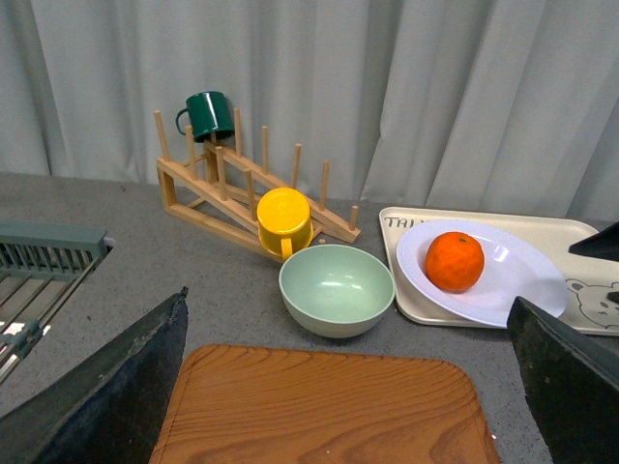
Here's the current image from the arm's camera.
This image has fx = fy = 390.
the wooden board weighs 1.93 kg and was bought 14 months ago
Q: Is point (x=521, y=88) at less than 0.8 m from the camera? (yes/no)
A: Yes
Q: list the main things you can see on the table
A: wooden rack, two mugs, bowl, plate, round orange thing, tray, wooden board, grey slatted rack
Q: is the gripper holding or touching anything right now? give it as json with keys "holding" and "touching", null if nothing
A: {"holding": null, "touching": null}
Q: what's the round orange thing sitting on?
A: a white plate
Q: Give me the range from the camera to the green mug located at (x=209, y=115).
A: 0.639 m
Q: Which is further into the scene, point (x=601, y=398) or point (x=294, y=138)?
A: Point (x=294, y=138)
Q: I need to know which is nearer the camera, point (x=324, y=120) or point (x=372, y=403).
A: Point (x=372, y=403)
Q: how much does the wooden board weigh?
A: the wooden board weighs 1.93 kg.
